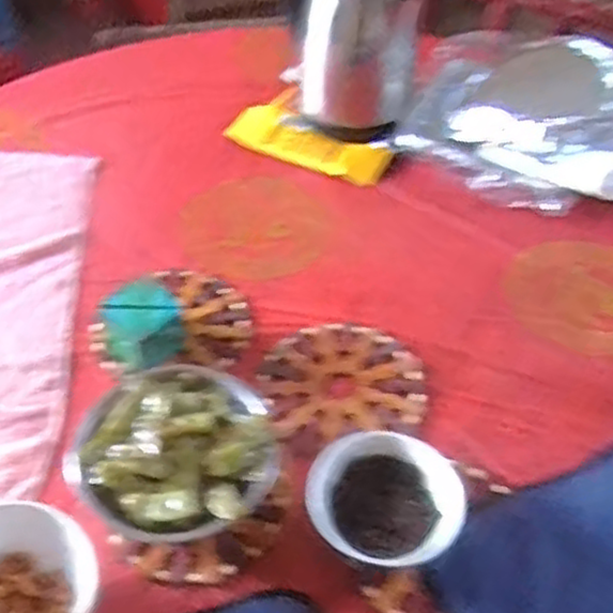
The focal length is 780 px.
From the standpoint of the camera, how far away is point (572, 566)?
656 mm

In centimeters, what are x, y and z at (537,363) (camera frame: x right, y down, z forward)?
(24.1, 6.0, 81.8)

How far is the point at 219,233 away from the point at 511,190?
353 millimetres

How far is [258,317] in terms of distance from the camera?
84.8 centimetres

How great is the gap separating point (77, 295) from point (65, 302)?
0.050 ft

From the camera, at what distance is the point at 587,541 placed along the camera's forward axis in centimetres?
66.9

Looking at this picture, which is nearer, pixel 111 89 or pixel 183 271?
pixel 183 271

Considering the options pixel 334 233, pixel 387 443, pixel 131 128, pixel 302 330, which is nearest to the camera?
pixel 387 443

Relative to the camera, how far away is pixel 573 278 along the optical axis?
0.885 metres

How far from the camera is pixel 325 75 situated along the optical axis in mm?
988

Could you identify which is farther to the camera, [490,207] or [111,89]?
[111,89]

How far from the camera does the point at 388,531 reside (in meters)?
0.646

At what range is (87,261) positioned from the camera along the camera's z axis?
0.887 metres

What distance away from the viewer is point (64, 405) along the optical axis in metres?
0.768

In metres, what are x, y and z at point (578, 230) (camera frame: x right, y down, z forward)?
(0.317, -0.088, 0.919)

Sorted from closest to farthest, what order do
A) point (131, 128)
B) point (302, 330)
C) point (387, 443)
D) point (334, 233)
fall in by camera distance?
1. point (387, 443)
2. point (302, 330)
3. point (334, 233)
4. point (131, 128)

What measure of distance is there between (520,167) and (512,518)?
432mm

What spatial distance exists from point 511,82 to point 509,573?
0.631 meters

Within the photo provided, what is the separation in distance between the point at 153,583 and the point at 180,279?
1.150 ft

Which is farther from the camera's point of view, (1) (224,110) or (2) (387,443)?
(1) (224,110)

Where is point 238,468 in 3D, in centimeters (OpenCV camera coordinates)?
(-5.8, 13.6, 64.7)

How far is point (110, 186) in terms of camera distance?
974 millimetres

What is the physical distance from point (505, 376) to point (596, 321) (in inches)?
5.34
